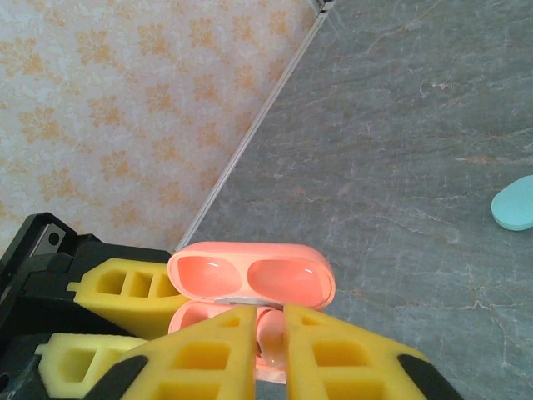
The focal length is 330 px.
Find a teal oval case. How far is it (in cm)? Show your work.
Position in the image: (511, 206)
Edge pixels: (512, 183), (512, 229)
Size in the image = 229 − 183 = 46 px
Actual size ≈ 4.6 cm
Depth = focal length × actual size / size in the image = 330 × 4.6 / 46 = 33.0 cm
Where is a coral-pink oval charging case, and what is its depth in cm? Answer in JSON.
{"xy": [221, 275], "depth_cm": 11.6}
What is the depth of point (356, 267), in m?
0.407
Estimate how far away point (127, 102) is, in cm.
55.2
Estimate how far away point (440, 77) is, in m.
0.446
